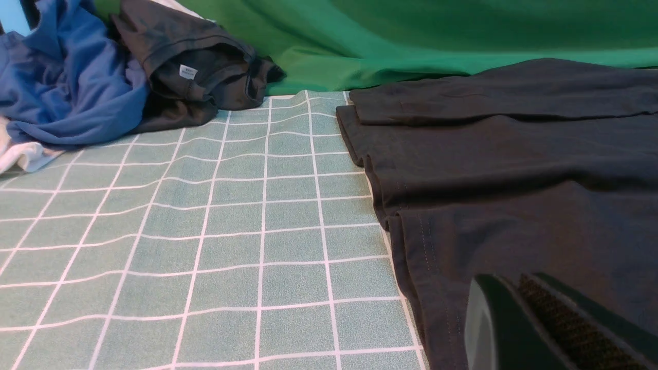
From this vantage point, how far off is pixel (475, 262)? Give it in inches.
13.3 inches.
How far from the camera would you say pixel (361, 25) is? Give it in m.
0.626 metres.
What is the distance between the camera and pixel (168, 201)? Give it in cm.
40.7 centimetres.
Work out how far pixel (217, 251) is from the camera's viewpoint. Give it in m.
0.355 metres.
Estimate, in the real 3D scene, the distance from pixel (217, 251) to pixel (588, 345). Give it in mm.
302 millimetres.
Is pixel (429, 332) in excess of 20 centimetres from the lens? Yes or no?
Yes.
